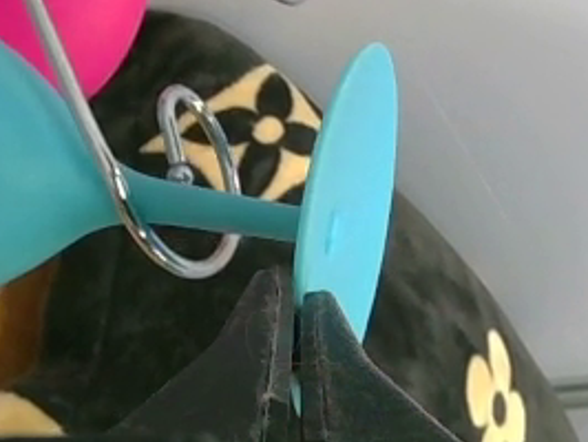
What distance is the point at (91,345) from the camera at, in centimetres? 49.7cm
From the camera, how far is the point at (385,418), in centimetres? 8.9cm
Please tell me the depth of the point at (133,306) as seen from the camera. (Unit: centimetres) 50.6cm
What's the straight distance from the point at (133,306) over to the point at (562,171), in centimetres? 38.7cm
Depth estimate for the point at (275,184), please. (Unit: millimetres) 551mm
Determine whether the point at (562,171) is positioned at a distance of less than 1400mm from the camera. yes
